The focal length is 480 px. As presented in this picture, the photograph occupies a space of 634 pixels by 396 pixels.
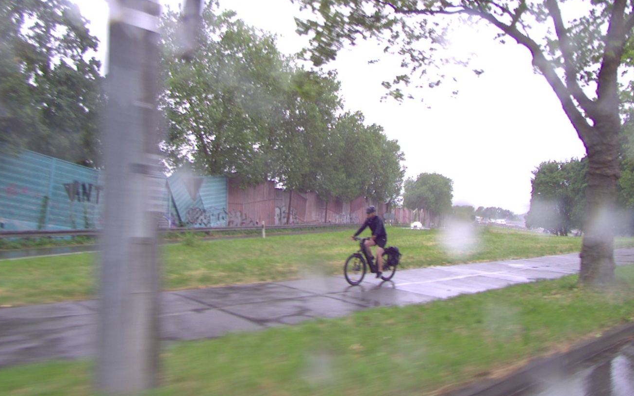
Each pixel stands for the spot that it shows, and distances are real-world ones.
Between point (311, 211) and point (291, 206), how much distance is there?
5893mm

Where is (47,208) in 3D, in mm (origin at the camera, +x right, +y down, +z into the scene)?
(-14071, 556, 24914)

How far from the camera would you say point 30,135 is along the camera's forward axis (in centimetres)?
2656

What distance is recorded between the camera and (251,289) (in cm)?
962

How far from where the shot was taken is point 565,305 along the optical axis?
7.72 metres

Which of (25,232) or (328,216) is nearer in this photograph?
(25,232)

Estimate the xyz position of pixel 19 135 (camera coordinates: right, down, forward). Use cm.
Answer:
(-1621, -325, 2607)

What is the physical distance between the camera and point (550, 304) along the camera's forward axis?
318 inches

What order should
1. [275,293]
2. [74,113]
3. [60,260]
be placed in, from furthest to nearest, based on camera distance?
[74,113]
[60,260]
[275,293]

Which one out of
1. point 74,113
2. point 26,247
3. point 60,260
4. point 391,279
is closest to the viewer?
point 391,279

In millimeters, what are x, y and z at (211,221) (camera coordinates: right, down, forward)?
(-8631, 1820, 39233)

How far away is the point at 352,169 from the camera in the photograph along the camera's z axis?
223 ft

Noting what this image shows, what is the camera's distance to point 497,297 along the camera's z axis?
940 centimetres

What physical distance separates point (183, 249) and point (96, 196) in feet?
36.8

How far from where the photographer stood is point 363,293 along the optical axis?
32.6ft

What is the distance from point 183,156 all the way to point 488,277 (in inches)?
1397

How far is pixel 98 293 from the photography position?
345 inches

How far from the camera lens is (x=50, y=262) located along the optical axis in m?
14.4

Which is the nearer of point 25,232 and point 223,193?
point 25,232

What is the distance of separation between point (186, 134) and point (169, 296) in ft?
92.8

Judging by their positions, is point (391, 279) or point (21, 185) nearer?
point (391, 279)

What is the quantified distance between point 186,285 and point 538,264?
12.1 meters

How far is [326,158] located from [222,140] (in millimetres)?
22537
